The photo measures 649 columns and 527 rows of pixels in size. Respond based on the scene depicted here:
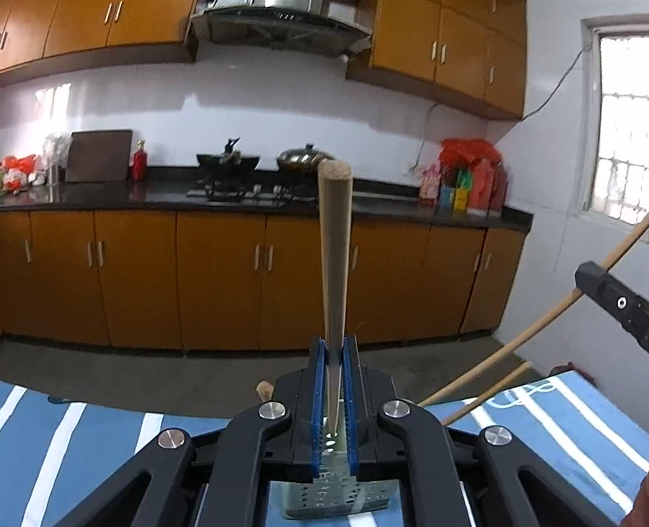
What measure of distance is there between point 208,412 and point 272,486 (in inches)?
38.59

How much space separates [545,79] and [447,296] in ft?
5.043

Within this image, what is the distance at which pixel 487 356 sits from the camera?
1757mm

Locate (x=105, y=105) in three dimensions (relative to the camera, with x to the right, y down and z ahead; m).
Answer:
(-1.255, -0.896, 1.393)

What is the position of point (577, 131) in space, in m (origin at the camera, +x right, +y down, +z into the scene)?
(1.421, -0.750, 1.322)

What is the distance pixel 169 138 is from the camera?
5.177 ft

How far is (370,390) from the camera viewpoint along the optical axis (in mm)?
89

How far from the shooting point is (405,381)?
1.499 metres

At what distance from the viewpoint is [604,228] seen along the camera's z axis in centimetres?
123.0

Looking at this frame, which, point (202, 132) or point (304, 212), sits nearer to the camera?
point (304, 212)

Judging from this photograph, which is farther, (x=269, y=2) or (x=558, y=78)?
(x=558, y=78)

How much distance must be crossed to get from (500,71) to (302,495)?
221.7 cm

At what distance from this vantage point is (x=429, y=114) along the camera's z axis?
1.921 metres

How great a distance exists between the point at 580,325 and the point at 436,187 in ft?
4.058

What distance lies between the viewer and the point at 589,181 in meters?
1.355

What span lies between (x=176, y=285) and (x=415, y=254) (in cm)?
112.8

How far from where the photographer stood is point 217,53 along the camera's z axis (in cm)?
148.4

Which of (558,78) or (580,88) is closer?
(580,88)

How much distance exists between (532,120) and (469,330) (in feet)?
4.662

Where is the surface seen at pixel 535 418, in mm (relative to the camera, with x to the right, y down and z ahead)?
(385, 286, 458)

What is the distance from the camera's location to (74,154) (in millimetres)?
1369
